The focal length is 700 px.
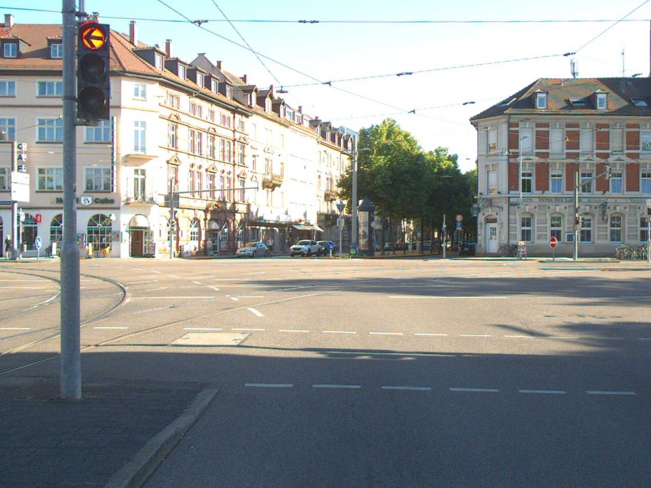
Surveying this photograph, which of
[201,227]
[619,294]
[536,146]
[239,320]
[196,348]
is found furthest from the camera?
[201,227]

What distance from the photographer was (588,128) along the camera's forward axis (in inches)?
2244

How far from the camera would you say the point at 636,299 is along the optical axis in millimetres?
16482

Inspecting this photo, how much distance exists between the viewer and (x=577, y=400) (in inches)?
262

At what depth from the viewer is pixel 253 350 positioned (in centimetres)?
888

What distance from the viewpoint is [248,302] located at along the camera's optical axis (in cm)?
1499

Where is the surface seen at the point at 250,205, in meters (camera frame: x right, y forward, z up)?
(-8.17, 76.94, 4.03)

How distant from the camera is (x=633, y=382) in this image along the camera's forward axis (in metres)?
7.40

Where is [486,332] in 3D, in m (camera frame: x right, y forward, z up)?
(2.53, 10.92, -1.33)

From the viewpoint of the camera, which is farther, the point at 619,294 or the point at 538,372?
the point at 619,294

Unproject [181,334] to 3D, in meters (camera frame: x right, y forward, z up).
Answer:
(-2.08, 10.27, -1.24)

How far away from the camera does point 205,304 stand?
14661mm

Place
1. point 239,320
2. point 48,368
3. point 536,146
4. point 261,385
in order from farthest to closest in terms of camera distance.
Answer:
1. point 536,146
2. point 239,320
3. point 48,368
4. point 261,385

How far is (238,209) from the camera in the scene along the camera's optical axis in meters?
74.3

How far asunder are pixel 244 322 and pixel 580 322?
5.91m

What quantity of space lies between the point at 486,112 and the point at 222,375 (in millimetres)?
55147

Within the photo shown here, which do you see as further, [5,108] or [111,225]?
[111,225]

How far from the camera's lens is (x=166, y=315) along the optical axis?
1263 centimetres

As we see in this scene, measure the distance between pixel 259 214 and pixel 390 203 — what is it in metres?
15.4

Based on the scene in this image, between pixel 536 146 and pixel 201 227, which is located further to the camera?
pixel 201 227

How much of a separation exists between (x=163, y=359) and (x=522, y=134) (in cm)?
5333

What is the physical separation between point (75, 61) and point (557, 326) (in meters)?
8.67

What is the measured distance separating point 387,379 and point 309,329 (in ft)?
12.0
